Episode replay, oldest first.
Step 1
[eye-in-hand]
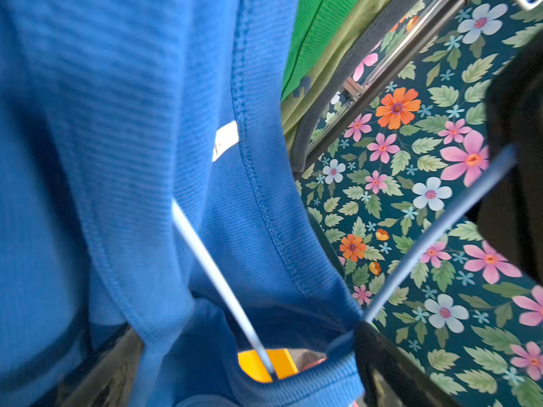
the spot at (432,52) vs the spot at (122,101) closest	spot at (122,101)
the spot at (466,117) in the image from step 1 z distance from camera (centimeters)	65
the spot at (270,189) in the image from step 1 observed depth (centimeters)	10
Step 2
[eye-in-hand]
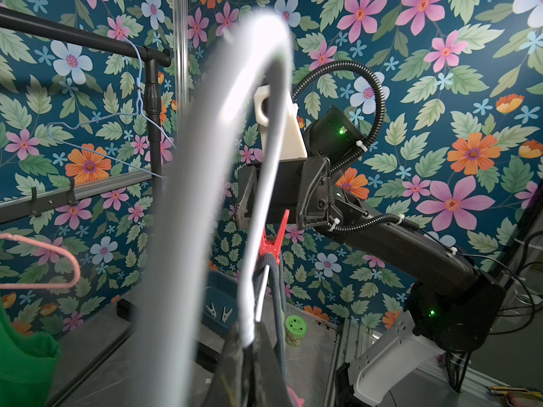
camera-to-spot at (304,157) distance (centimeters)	26
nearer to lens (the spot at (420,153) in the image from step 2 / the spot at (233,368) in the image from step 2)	spot at (233,368) in the image from step 2
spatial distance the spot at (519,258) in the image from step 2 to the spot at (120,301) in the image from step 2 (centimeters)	108
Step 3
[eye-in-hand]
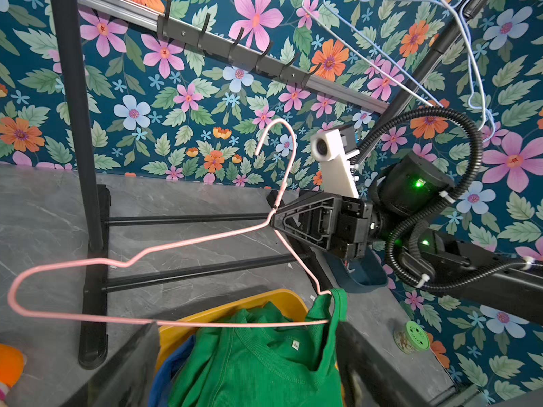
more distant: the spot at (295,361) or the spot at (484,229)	spot at (484,229)
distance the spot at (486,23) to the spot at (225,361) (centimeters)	101
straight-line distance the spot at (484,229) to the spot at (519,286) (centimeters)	50
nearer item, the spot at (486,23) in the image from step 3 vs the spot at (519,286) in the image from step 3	spot at (519,286) in the image from step 3
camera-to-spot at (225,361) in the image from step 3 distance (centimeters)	33
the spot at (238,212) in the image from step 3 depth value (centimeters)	75
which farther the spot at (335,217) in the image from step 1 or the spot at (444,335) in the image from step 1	spot at (335,217) in the image from step 1
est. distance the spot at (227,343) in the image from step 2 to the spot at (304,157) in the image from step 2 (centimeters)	21
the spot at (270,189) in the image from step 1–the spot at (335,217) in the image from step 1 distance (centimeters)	79
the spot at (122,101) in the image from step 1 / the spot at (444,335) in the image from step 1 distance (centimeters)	85
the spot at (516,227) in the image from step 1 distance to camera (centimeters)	8
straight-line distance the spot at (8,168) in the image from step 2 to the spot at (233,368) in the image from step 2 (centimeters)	69
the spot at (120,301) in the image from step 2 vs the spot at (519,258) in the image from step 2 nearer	spot at (519,258) in the image from step 2
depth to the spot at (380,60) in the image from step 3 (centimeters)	73
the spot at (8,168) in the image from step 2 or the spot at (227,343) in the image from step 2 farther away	spot at (8,168) in the image from step 2
